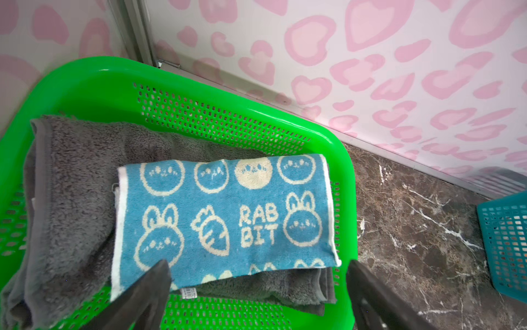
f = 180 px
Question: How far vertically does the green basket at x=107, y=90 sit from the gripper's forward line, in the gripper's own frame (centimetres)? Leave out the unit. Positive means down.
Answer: -6.4

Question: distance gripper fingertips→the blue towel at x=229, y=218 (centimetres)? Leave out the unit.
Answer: 15.0

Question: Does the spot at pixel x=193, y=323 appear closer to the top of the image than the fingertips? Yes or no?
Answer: No

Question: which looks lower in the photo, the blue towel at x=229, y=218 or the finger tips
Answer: The finger tips

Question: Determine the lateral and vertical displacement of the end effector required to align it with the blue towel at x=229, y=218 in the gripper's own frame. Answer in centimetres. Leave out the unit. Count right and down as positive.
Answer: [-3.3, 7.7]

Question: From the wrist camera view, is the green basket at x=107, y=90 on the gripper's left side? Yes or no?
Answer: Yes

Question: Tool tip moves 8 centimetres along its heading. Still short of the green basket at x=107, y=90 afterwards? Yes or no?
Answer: Yes

